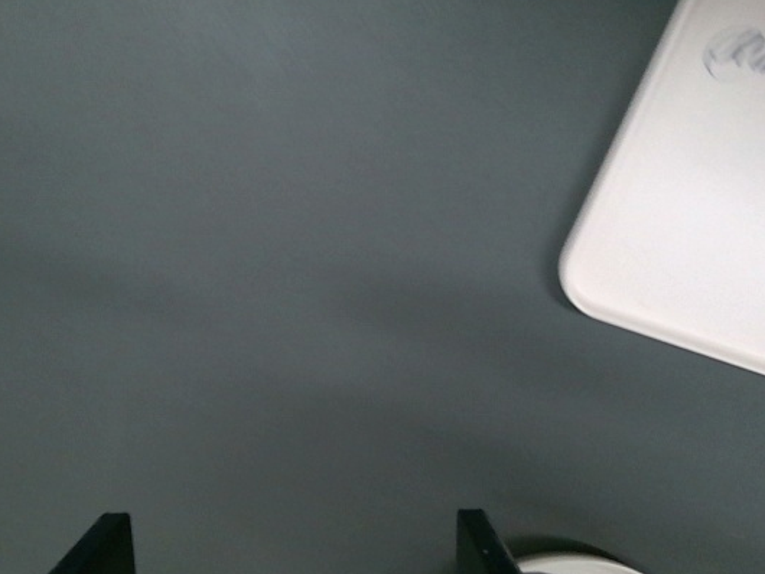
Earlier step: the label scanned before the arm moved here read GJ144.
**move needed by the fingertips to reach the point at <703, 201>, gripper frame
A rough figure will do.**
243 millimeters right, 131 millimeters up and 197 millimeters forward to reach the point at <703, 201>.

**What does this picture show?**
It shows a mostly empty dark grey surface with a flat white object with rounded corners on the right, part of a curved white object at the bottom, and two black gripper fingertips.

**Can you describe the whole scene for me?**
A plain dark grey surface with soft shadows fills most of the view. A white, flat object with a rounded corner and a faint grey marking comes in from the upper right, and the curved edge of another white object shows at the bottom. Two dark gripper fingertips poke in along the bottom edge.

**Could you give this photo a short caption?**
A gripper's view of a dark grey surface with white objects at its edges.

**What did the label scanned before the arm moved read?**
The scanned label read GJ144.

